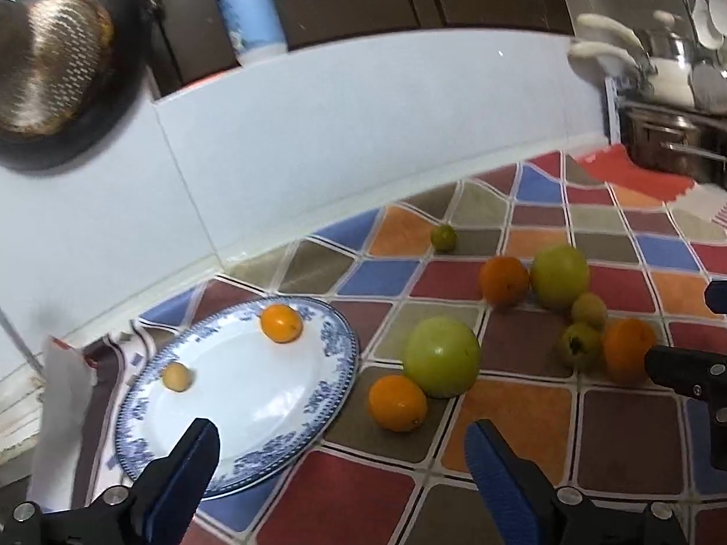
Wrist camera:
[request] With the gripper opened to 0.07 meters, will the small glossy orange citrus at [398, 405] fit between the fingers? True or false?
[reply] true
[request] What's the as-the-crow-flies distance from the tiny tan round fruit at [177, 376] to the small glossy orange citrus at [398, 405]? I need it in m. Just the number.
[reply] 0.195
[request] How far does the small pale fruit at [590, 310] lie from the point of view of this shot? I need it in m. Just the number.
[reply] 0.203
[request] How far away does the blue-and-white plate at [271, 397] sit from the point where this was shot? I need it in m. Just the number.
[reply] 0.254
